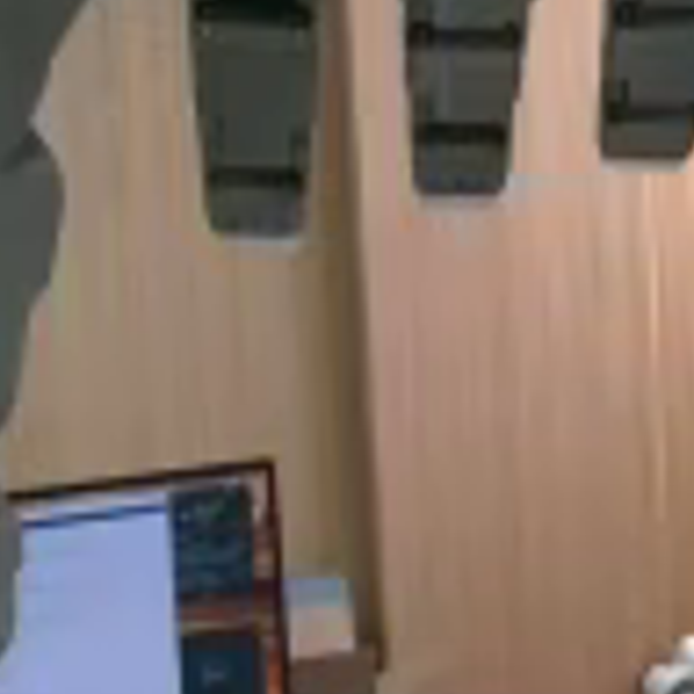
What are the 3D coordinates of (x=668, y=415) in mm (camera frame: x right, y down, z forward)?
(923, 150, 2800)

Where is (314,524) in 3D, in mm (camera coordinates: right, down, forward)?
(-90, 379, 2779)

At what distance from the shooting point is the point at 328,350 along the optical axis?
110.86 inches

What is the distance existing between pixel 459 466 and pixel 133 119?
1.12 m

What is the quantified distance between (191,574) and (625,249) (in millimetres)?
1929

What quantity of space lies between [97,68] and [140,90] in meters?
0.12

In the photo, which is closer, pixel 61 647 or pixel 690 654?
pixel 61 647

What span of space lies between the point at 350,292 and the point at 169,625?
1769mm

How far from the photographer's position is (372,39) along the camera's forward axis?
2.62m

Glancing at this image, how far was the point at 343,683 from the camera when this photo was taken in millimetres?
2346

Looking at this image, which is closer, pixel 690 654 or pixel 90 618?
pixel 90 618

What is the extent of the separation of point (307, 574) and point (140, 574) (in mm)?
1676

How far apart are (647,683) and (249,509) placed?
183.8 cm

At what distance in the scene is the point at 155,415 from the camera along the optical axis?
2.74 m

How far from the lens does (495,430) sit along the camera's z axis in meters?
2.61

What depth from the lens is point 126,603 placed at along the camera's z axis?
3.639 feet

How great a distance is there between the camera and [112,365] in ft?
8.95

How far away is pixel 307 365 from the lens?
2.80 meters

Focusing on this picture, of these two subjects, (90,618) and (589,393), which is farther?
(589,393)

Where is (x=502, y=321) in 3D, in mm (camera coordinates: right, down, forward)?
(413, -46, 2637)

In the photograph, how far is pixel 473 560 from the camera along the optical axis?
101.16 inches
